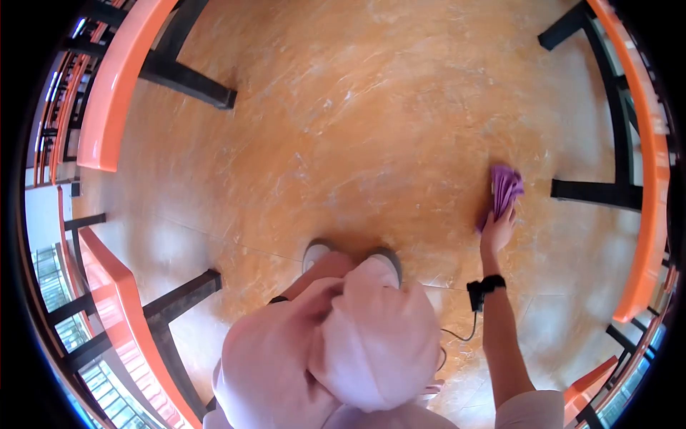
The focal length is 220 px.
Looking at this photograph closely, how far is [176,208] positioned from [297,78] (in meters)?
0.598

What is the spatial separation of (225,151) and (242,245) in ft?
0.900

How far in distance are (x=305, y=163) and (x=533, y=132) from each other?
66.6 centimetres

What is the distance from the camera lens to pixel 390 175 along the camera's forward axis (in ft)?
1.648

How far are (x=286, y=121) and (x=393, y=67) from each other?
0.313 metres

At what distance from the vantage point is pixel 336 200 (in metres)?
0.522

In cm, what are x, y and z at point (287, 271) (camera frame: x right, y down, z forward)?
(-16.9, 14.9, 56.6)

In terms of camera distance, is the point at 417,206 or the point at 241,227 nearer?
the point at 417,206

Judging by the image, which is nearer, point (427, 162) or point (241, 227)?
point (427, 162)

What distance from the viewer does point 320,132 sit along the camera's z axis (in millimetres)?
509

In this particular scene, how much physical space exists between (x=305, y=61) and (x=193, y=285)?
707 mm

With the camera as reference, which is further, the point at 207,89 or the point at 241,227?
the point at 241,227

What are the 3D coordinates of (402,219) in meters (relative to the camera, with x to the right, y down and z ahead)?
(0.123, 0.009, 0.516)

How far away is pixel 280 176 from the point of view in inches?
20.99

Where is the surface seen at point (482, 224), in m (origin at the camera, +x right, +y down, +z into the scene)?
(0.340, 0.021, 0.494)

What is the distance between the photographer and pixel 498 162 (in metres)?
0.468

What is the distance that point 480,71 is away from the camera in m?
0.441

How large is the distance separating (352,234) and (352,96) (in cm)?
33.9

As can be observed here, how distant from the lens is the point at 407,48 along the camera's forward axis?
17.87 inches

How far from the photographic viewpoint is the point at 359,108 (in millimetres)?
490

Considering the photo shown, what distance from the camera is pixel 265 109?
20.24 inches
